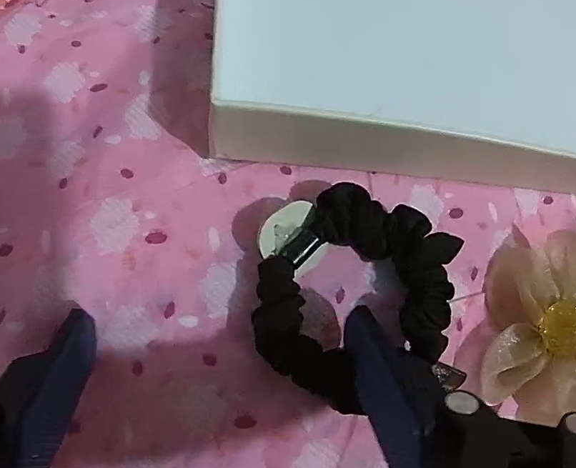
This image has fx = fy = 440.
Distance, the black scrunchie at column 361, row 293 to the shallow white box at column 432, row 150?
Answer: Roughly 0.049 m.
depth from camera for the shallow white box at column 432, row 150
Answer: Roughly 0.131 m.
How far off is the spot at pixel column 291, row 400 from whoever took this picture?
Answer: Roughly 0.124 m.
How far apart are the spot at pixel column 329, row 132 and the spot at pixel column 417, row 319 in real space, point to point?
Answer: Roughly 0.060 m.
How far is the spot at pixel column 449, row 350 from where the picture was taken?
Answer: Roughly 0.138 m.
